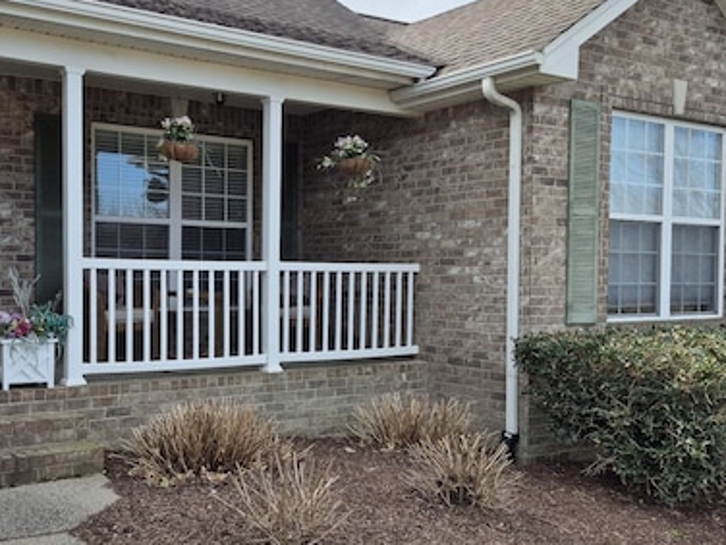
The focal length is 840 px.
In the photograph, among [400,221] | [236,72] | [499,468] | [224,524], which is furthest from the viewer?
[400,221]

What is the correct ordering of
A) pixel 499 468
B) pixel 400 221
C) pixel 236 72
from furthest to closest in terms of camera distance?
1. pixel 400 221
2. pixel 236 72
3. pixel 499 468

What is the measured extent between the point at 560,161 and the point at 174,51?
3.36m

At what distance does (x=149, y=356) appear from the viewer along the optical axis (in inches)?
259

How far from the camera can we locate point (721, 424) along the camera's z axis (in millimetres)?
5826

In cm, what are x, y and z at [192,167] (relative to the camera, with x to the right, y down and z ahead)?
(-185, -113, 899)

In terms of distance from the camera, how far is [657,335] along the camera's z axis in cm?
691

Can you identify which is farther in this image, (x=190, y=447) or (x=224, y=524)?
(x=190, y=447)

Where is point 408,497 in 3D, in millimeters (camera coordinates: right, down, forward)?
(291, 1462, 5433)

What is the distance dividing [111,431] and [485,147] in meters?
4.02

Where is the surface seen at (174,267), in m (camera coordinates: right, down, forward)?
(-1.49, -0.04, 6.54)

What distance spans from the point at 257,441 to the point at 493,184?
10.4ft

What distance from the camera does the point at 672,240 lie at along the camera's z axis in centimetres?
845

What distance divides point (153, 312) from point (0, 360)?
1.98 metres

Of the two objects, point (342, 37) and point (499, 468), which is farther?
point (342, 37)

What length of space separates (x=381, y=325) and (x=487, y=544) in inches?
147

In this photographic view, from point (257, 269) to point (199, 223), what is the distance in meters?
2.11

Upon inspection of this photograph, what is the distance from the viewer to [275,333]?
722cm

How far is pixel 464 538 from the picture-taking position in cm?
483

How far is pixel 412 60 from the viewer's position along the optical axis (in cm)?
769

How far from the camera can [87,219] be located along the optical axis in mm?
8188

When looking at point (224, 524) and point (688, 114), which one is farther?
point (688, 114)

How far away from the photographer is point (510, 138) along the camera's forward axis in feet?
24.1
